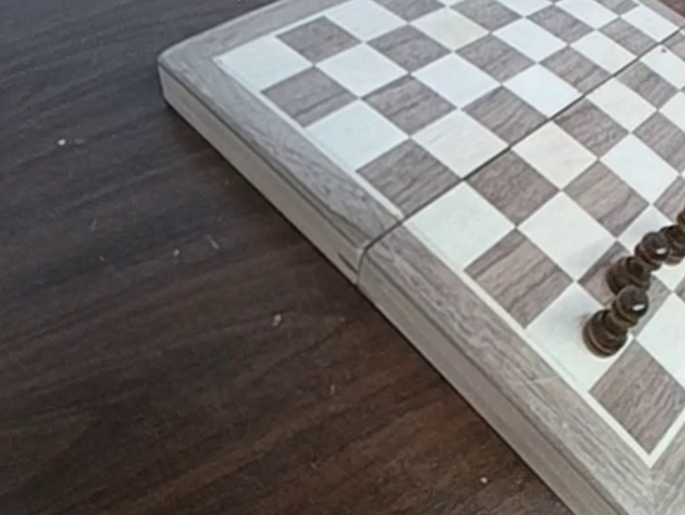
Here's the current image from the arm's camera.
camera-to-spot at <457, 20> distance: 11.7 inches.
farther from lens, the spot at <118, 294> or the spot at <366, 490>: The spot at <118, 294>.
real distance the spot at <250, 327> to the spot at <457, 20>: 7.5 inches.
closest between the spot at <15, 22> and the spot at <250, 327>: The spot at <250, 327>.
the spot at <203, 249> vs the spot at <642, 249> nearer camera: The spot at <642, 249>.
